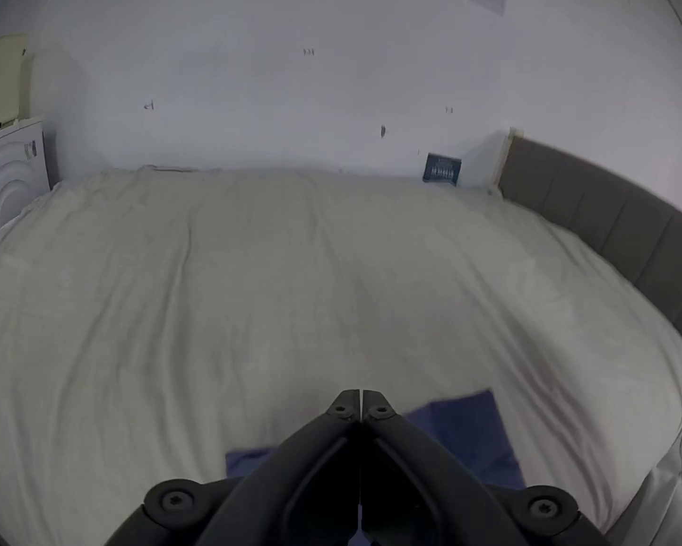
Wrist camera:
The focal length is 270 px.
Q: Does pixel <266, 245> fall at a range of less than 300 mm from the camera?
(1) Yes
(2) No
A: (2) No
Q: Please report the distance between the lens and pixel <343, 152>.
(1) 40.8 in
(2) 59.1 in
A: (1) 40.8 in
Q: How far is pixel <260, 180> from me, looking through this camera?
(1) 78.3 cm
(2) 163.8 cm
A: (1) 78.3 cm
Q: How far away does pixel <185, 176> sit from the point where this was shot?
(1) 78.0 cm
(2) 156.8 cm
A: (1) 78.0 cm
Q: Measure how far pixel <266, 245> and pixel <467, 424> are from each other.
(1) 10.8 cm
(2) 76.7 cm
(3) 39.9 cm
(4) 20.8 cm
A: (3) 39.9 cm
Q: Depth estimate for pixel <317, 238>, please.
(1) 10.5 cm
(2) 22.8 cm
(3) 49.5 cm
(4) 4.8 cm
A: (3) 49.5 cm
